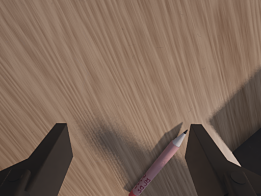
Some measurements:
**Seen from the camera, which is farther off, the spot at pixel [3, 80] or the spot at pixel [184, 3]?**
the spot at pixel [3, 80]

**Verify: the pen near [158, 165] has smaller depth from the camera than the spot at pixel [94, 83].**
nope

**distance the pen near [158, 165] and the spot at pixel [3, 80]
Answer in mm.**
178 mm

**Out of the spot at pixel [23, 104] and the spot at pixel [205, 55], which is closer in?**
the spot at pixel [205, 55]

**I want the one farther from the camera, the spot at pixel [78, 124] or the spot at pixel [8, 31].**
the spot at pixel [78, 124]

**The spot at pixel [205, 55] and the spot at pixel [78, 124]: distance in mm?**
140 mm

